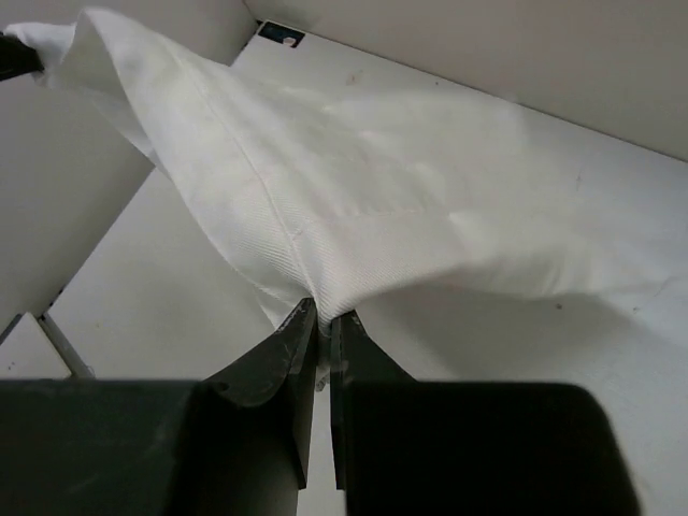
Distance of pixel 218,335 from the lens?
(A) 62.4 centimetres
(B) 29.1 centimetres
A

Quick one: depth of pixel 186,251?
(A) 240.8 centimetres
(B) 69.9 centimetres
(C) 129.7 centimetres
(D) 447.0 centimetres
B

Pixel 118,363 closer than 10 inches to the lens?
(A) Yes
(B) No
B

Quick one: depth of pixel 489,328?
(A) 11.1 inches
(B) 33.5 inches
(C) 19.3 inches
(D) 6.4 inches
C

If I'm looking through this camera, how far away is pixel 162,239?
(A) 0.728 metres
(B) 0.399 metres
A

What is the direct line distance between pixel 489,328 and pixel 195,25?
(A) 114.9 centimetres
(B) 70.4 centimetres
B

